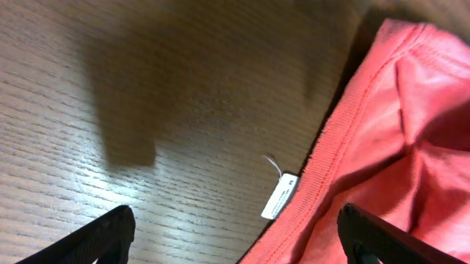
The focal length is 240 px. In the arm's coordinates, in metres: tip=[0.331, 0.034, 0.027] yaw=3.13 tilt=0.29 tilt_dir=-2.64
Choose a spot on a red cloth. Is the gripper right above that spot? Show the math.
Red cloth: pixel (389, 164)
Where the gripper would land: (217, 171)
Offset right in the image ≈ 0.102 m
Offset up in the image ≈ 0.000 m
Image right, in the arm's axes = (cos(yaw), sin(yaw)) = (cos(3.13), sin(3.13)) = (-1.000, 0.012)
Image up, in the arm's axes = (-sin(yaw), cos(yaw)) = (-0.012, -1.000)
Move = offset right × image right + offset up × image up = 0.102 × (-1.000, 0.012) + 0.000 × (-0.012, -1.000) = (-0.102, 0.001) m
Target = tip + move = (0.331, 0.034) + (-0.102, 0.001) = (0.229, 0.035) m
Distance to move = √((-0.102)² + 0.001²) = 0.102 m
Lined up (within 0.02 m)? 0.102 ≥ 0.02, so no
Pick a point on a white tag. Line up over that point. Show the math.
White tag: pixel (284, 189)
Where the gripper would land: (217, 171)
Offset right in the image ≈ 0.040 m
Offset up in the image ≈ -0.017 m
Image right, in the arm's axes = (cos(yaw), sin(yaw)) = (cos(3.13), sin(3.13)) = (-1.000, 0.012)
Image up, in the arm's axes = (-sin(yaw), cos(yaw)) = (-0.012, -1.000)
Move = offset right × image right + offset up × image up = 0.040 × (-1.000, 0.012) + (-0.017) × (-0.012, -1.000) = (-0.040, 0.017) m
Target = tip + move = (0.331, 0.034) + (-0.040, 0.017) = (0.291, 0.051) m
Distance to move = √((-0.040)² + 0.017²) = 0.043 m
Lined up to begin with (within 0.02 m)? 0.043 ≥ 0.02, so no
